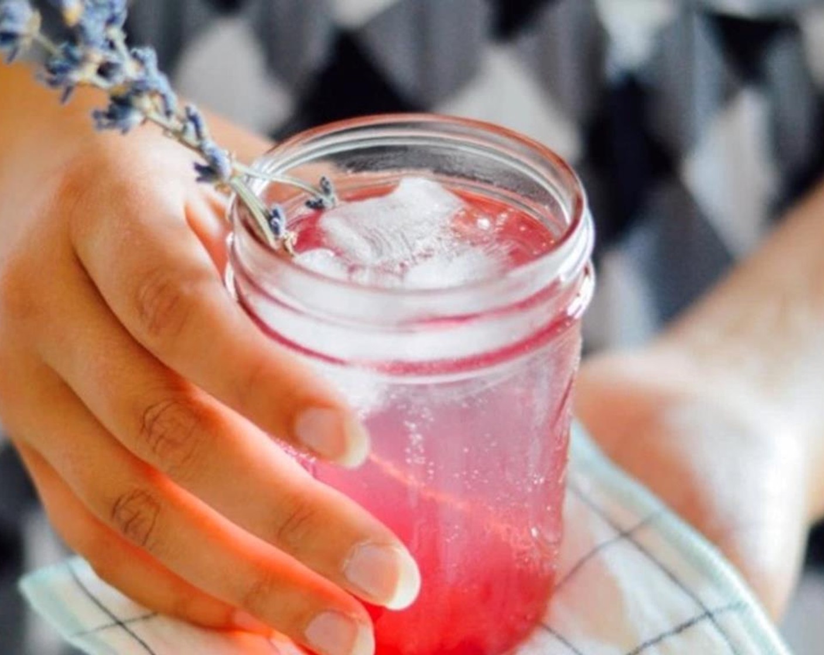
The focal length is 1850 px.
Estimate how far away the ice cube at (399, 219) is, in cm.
36.0
